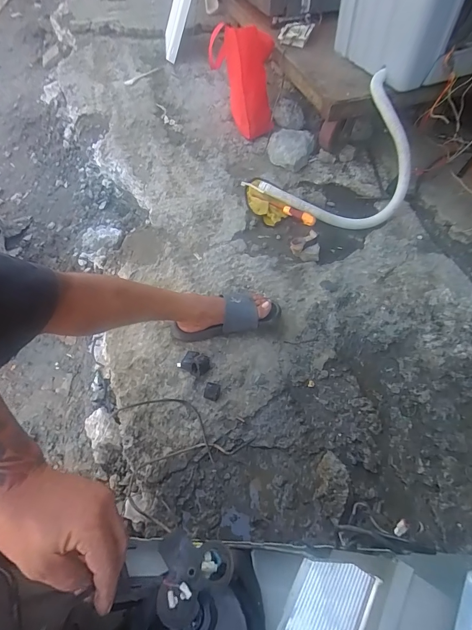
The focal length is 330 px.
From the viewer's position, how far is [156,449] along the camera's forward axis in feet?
2.252

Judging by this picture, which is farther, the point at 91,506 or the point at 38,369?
the point at 38,369

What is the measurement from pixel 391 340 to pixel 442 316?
16.3cm

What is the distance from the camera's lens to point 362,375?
791mm

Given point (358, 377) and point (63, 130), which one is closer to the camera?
point (358, 377)

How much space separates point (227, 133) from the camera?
131.9cm

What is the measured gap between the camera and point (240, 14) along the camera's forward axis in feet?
4.913

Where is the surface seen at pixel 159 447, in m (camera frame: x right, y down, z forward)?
(-0.158, 0.274, 0.690)

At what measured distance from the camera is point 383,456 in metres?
0.685

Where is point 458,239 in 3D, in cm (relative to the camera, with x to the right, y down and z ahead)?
(64.9, -21.9, 96.7)

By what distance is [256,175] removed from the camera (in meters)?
1.193

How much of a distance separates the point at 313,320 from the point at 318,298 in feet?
0.227

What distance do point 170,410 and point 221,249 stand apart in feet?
1.618

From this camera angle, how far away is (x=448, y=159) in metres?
1.103

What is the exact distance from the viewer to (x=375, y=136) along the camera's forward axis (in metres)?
1.228

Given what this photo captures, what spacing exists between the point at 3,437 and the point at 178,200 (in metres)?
0.954

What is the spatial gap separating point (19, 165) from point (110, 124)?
1.823 ft

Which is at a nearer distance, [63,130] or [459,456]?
[459,456]

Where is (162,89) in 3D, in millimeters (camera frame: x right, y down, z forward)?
(-346, -1057, 1563)

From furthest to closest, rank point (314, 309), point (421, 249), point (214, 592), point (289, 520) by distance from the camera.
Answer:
point (421, 249) > point (314, 309) > point (289, 520) > point (214, 592)

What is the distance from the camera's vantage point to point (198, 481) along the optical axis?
654 millimetres

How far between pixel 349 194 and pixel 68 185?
1.161 meters

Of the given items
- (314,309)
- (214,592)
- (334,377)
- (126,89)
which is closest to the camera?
(214,592)
